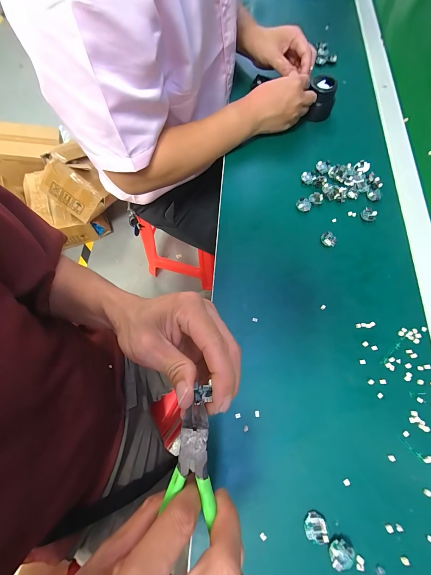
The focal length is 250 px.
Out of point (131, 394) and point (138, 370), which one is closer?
point (131, 394)

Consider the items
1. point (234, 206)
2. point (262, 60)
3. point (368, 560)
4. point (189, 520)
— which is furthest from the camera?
point (262, 60)

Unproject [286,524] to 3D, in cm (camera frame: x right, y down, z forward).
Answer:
(7.6, 25.5, 26.1)

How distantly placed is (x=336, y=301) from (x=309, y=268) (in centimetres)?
6.1

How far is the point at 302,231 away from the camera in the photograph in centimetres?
39.6

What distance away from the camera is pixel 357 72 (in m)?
0.537

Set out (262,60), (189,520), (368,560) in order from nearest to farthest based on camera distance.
(189,520)
(368,560)
(262,60)

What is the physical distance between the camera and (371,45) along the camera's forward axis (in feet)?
1.875

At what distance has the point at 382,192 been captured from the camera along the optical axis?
1.378 ft

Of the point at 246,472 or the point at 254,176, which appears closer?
the point at 246,472

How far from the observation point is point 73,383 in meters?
0.301

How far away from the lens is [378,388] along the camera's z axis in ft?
1.029

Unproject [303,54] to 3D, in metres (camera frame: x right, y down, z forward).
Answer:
(0.157, -0.415, 0.451)

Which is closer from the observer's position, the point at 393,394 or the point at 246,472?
the point at 246,472

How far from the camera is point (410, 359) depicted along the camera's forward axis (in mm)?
324

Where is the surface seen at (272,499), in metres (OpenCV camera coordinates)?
(0.063, 0.234, 0.268)

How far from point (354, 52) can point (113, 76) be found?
0.583 metres

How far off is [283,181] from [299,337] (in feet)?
0.868

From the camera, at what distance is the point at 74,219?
102.6 cm

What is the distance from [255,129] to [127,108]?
8.92 inches

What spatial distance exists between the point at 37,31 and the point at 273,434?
51.6cm

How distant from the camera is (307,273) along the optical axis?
0.372 metres

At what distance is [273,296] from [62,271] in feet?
0.930
